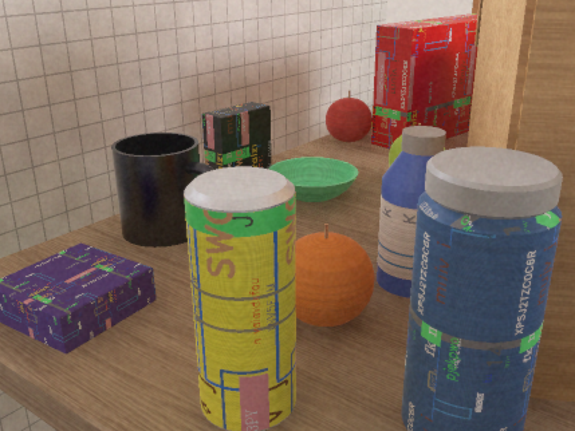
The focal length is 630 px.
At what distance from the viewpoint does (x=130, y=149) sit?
0.570 metres

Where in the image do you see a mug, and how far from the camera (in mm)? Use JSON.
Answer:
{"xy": [154, 185], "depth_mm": 524}

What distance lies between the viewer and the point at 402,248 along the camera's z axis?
0.450 meters

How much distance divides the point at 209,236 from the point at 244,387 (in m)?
0.084

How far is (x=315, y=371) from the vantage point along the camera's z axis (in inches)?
15.12

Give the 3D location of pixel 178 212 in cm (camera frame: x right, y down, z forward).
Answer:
(-9.2, -0.3, 54.0)

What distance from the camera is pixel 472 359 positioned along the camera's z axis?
0.930ft

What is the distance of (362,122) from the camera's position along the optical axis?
80.1 centimetres

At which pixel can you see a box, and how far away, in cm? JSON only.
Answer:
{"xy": [237, 137], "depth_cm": 65.1}

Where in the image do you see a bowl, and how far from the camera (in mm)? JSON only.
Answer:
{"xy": [316, 176], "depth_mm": 682}

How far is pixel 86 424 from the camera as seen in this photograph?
352 mm

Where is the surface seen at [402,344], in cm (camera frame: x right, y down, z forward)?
(7.5, 8.4, 40.8)

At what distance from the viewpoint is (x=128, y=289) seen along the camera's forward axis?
1.433ft

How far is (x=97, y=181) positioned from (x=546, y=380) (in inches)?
25.13

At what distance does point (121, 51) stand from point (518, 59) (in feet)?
2.059

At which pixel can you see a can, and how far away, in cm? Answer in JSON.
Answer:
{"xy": [243, 295], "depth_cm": 29.8}

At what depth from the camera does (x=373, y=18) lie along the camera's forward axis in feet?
4.128
